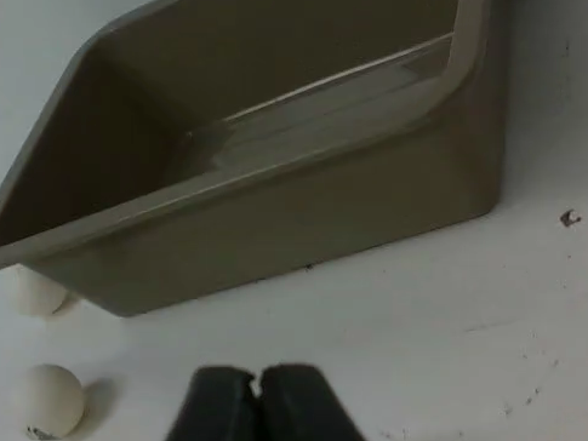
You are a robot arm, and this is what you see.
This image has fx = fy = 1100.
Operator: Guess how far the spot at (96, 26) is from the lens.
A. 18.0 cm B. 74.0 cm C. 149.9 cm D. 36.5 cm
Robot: B
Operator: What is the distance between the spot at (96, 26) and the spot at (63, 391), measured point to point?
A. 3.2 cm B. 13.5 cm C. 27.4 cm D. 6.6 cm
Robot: C
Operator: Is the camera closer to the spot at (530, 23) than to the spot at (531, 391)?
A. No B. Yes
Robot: A
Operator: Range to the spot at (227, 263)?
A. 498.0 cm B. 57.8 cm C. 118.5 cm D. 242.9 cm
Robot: B
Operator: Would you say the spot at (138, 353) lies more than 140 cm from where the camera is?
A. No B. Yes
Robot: A
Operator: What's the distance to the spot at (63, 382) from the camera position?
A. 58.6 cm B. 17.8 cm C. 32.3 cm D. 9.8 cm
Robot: A
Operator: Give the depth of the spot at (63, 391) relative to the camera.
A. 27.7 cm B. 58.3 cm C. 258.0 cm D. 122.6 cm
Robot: B
